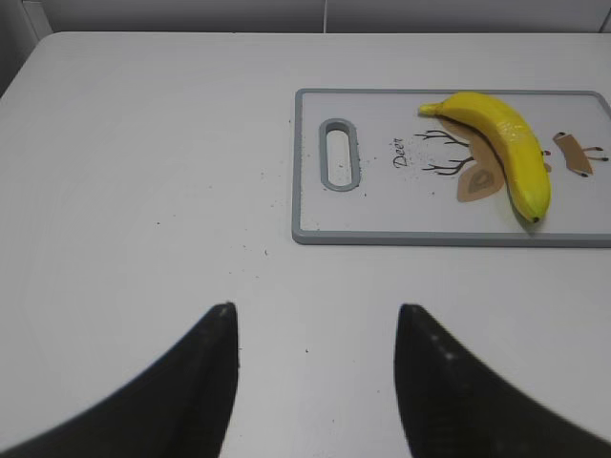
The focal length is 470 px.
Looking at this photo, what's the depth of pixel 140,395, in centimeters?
7.7 cm
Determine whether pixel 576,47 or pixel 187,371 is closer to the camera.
pixel 187,371
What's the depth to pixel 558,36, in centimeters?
65.9 cm
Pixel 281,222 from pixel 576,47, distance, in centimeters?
49.9 cm
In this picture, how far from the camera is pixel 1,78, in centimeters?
67.8 cm
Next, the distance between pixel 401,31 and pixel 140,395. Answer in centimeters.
72.0 cm
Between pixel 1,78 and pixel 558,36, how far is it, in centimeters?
79.1 cm
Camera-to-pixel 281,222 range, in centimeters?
43.9 cm
